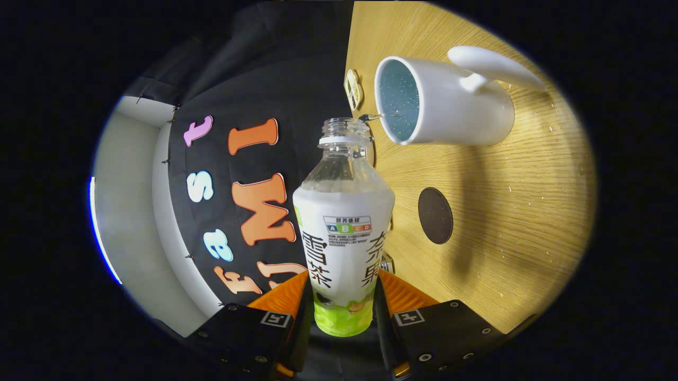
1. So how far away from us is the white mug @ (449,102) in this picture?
71 millimeters
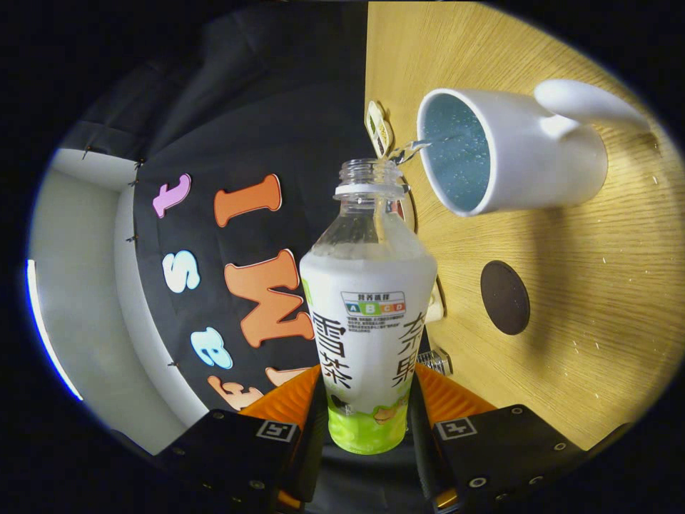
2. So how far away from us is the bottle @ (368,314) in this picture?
79 millimeters
